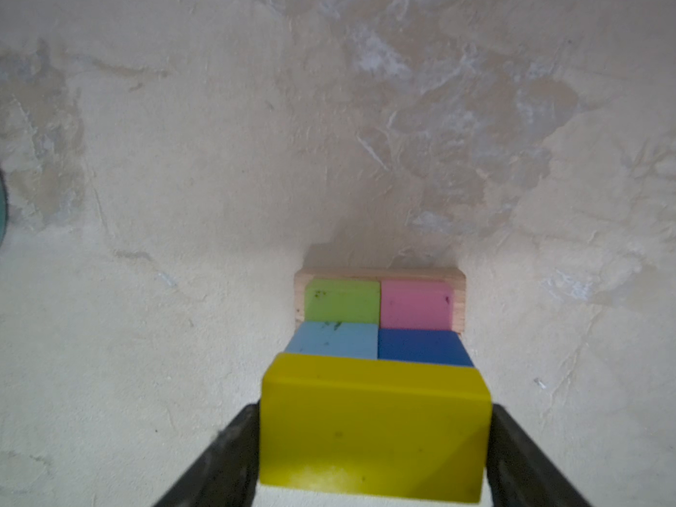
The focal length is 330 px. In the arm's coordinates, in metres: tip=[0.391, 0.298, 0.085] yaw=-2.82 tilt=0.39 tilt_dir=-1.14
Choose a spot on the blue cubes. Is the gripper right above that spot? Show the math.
Blue cubes: pixel (334, 341)
Going straight down, the gripper lands at: (369, 429)
Error right in the image ≈ -0.013 m
Error up in the image ≈ 0.017 m
Image right, in the arm's axes = (cos(yaw), sin(yaw)) = (cos(-2.82), sin(-2.82)) = (-0.949, -0.316)
Image up, in the arm's axes = (-sin(yaw), cos(yaw)) = (0.316, -0.949)
Move = error right × image right + error up × image up = -0.013 × (-0.949, -0.316) + 0.017 × (0.316, -0.949) = (0.018, -0.012) m
Target = tip + move = (0.391, 0.298) + (0.018, -0.012) = (0.409, 0.286) m
Length of the move = √(0.018² + (-0.012)²) = 0.022 m
Lined up (within 0.02 m)? 0.022 ≥ 0.02, so no
